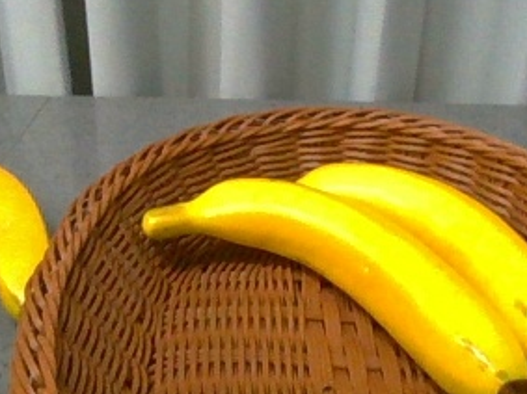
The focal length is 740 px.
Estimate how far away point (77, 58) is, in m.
0.659
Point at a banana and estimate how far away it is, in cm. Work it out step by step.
Location: (391, 275)
Edge pixels: (200, 195), (526, 367)
Apparent span = √((526 - 200)² + (367 - 195)²) = 369 px
Actual span ≈ 16.9 cm
Distance = focal length × actual span / apparent span = 740 × 16.9 / 369 = 33.9 cm
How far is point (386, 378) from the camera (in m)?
0.319
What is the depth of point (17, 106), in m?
0.625
